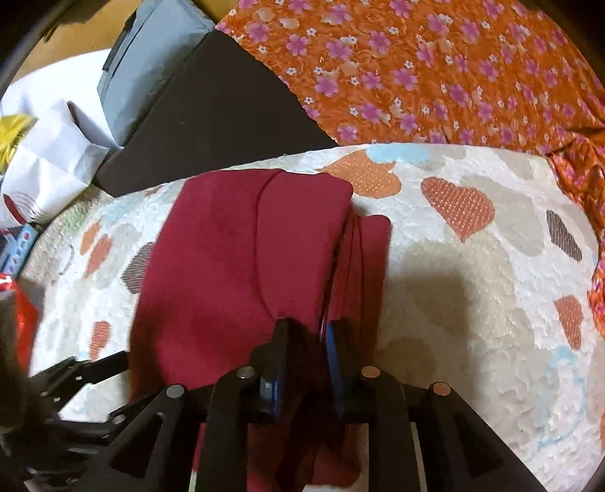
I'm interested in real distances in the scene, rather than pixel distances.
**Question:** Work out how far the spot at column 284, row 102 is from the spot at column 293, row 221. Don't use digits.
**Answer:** twenty-five centimetres

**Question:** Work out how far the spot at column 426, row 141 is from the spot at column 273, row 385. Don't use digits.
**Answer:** thirty-eight centimetres

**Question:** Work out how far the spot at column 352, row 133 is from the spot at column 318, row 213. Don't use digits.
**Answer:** twenty-four centimetres

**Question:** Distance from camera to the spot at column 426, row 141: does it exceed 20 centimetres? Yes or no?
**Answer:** yes

